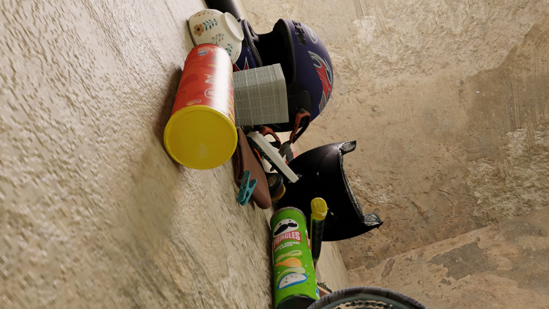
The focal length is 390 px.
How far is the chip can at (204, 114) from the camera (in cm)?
47.3
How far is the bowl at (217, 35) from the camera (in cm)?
71.9
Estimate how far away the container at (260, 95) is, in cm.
73.9
